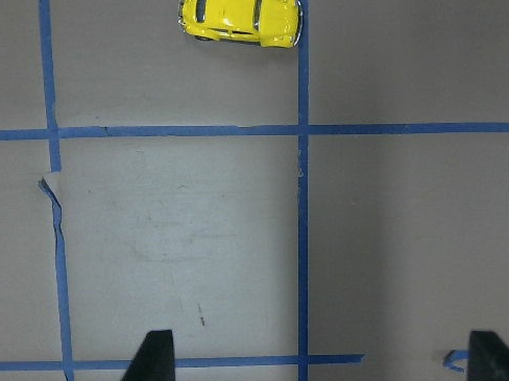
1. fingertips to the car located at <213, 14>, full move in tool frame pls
left: 7.4 centimetres, up: 16.4 centimetres and forward: 28.7 centimetres
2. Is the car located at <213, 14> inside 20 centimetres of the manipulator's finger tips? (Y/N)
N
